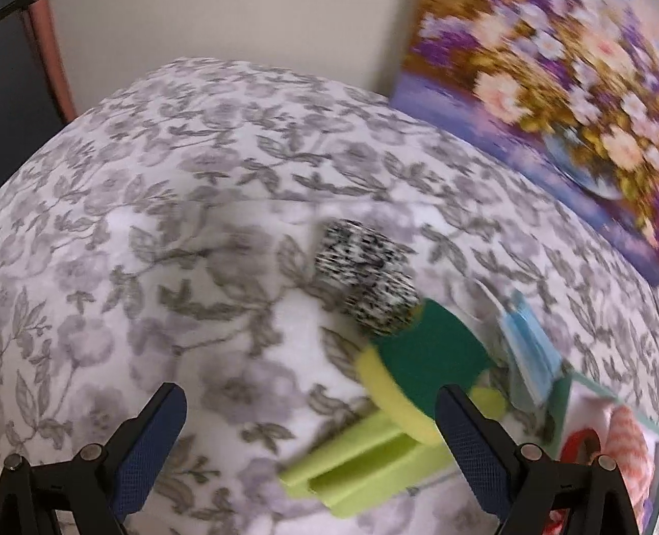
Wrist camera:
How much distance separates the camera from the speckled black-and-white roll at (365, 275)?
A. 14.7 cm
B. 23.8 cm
B
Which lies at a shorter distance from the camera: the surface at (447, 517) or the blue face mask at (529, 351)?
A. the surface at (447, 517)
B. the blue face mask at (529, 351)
A
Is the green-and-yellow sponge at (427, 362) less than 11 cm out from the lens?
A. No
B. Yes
A
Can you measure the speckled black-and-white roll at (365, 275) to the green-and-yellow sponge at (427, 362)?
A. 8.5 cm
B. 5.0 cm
A
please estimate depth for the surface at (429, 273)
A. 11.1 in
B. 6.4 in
A
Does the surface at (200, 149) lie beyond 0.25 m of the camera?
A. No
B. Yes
B
